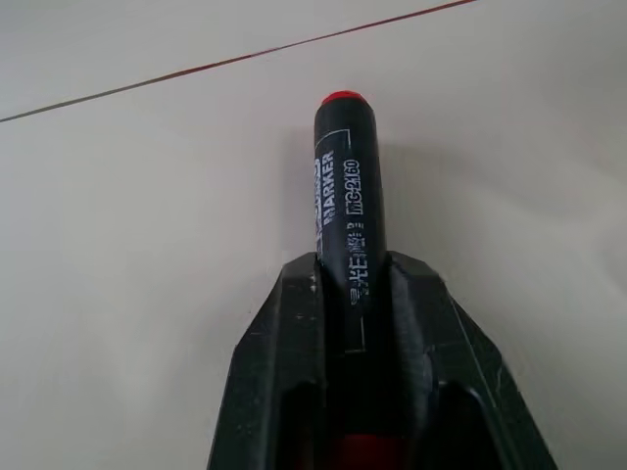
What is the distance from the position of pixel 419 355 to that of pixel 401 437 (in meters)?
0.02

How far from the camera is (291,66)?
147 mm

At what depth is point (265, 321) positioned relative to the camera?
0.07m

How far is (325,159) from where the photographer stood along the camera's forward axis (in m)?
0.10

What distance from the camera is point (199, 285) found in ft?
0.32

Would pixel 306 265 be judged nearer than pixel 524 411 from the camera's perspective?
No

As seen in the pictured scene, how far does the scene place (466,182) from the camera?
117mm

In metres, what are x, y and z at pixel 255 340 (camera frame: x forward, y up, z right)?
(0.065, -0.018, -0.010)

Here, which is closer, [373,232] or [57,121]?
[373,232]

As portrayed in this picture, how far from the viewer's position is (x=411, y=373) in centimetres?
6.4

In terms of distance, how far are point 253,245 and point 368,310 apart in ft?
0.13

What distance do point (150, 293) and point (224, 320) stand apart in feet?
0.07

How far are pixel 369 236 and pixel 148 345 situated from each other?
0.189ft

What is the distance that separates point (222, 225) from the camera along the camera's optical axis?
107 mm

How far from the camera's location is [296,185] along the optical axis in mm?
115

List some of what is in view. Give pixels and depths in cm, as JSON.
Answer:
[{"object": "red marker", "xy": [348, 211], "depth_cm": 9.0}]

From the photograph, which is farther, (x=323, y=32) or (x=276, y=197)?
(x=323, y=32)

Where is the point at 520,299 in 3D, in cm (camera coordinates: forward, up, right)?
(9.9, -1.6, 5.3)
